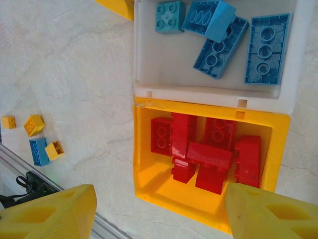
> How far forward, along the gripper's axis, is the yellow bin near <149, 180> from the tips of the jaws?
11.8 centimetres
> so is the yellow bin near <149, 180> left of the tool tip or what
Yes
